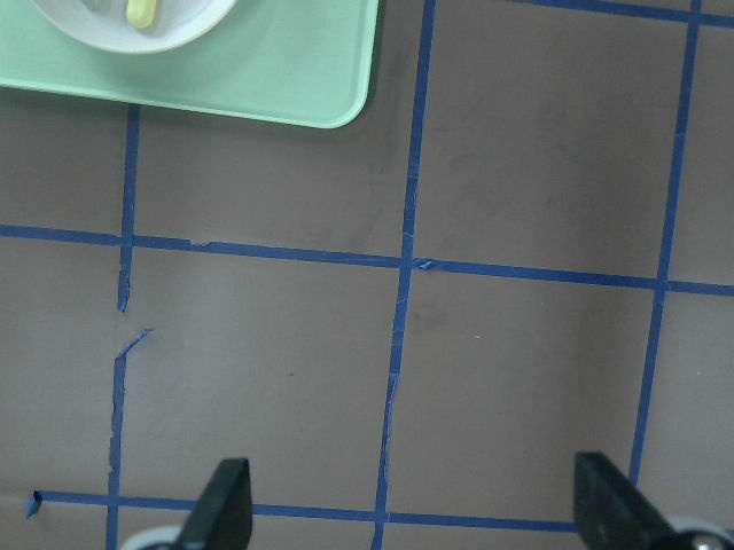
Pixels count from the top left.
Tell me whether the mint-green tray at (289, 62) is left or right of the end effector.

left

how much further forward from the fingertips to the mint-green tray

31.1 cm

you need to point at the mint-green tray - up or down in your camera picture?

up

